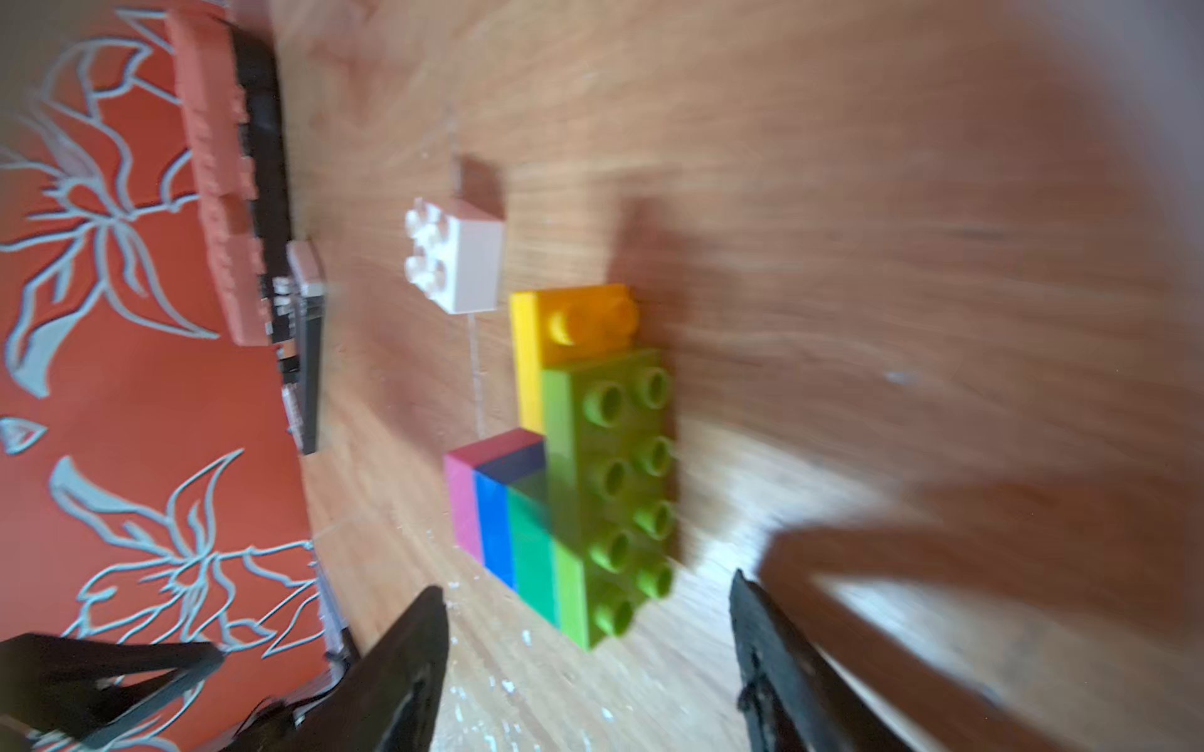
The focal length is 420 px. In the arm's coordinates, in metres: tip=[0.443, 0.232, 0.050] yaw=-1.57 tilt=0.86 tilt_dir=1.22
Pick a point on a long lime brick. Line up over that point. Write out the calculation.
Long lime brick: pixel (606, 496)
Where the gripper would land: (618, 587)
Offset right in the picture ≈ -0.003 m
Offset up in the picture ≈ 0.021 m
Picture right, in the arm's axes = (cos(yaw), sin(yaw)) = (cos(-1.57), sin(-1.57)) = (0.001, -1.000)
Picture up, in the arm's axes = (-sin(yaw), cos(yaw)) = (1.000, 0.001)
Move = offset right × picture right + offset up × picture up = -0.003 × (0.001, -1.000) + 0.021 × (1.000, 0.001) = (0.021, 0.003) m
New position = tip + move = (0.443, 0.232) + (0.021, 0.003) = (0.464, 0.235) m
Distance to move = √(0.021² + 0.003²) = 0.021 m
Lined up before the move (within 0.02 m)? 0.021 ≥ 0.02, so no
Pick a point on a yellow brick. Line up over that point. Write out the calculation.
Yellow brick: pixel (567, 326)
Where the gripper would land: (618, 587)
Offset right in the picture ≈ -0.015 m
Offset up in the picture ≈ 0.057 m
Picture right, in the arm's axes = (cos(yaw), sin(yaw)) = (cos(-1.57), sin(-1.57)) = (0.001, -1.000)
Picture up, in the arm's axes = (-sin(yaw), cos(yaw)) = (1.000, 0.001)
Move = offset right × picture right + offset up × picture up = -0.015 × (0.001, -1.000) + 0.057 × (1.000, 0.001) = (0.057, 0.015) m
New position = tip + move = (0.443, 0.232) + (0.057, 0.015) = (0.500, 0.247) m
Distance to move = √(0.057² + 0.015²) = 0.059 m
Lined up before the move (within 0.02 m)? 0.059 ≥ 0.02, so no
